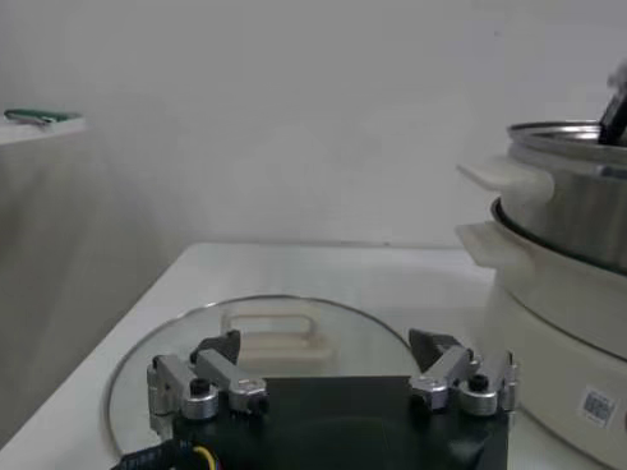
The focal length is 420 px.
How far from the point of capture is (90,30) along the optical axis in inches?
24.22

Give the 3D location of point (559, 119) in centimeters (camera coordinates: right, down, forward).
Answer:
(36.3, -17.0, 62.3)

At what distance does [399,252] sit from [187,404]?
1.868 feet

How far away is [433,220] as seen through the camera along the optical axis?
0.69 meters

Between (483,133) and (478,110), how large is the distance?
3.5 cm

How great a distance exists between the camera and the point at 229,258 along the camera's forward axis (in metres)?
0.65

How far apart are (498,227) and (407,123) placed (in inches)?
13.11

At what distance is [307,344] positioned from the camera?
374 millimetres

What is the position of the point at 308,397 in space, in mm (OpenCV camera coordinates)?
(-2, 63, 162)

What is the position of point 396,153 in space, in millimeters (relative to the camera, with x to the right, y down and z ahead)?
(128, -125, 654)

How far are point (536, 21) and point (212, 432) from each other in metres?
0.66

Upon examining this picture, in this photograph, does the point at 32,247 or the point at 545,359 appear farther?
the point at 32,247

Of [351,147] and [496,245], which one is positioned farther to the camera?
[351,147]

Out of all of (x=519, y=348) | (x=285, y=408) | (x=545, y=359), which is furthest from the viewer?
(x=519, y=348)

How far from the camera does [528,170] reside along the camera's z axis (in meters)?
0.30

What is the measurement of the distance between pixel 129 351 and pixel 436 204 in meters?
0.49

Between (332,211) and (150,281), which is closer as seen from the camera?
(332,211)

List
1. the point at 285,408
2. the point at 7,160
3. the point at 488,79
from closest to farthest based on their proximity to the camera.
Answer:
the point at 285,408 → the point at 488,79 → the point at 7,160

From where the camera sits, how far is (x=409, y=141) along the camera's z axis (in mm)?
647

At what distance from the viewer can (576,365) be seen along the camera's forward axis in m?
0.28

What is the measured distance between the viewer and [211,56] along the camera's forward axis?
0.62 m

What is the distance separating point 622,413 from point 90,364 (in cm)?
43.5

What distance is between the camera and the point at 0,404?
2.857ft
